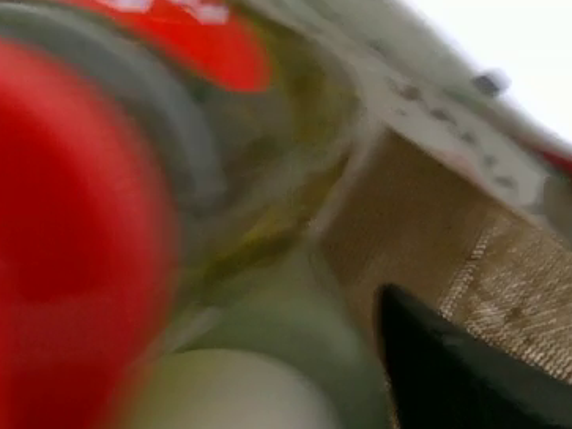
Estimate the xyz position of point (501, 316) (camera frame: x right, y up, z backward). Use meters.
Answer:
(0.058, -0.027, -0.171)

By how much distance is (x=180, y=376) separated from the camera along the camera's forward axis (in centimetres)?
9.5

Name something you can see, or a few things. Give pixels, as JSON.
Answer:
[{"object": "yellow bottle", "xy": [241, 139]}]

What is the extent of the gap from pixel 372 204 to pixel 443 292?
39 millimetres

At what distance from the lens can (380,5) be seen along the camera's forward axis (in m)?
0.071

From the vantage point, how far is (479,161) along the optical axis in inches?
3.85

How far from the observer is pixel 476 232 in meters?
0.220

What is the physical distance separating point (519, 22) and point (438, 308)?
10.4 centimetres

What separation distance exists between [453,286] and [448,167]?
42mm

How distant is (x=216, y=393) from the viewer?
9.3cm

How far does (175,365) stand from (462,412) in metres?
0.043

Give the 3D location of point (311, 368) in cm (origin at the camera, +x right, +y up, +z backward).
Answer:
(0.4, -2.7, -11.0)

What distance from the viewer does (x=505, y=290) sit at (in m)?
0.178

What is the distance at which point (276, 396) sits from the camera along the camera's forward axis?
0.316 ft

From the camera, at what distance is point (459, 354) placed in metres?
0.100

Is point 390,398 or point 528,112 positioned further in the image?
point 390,398
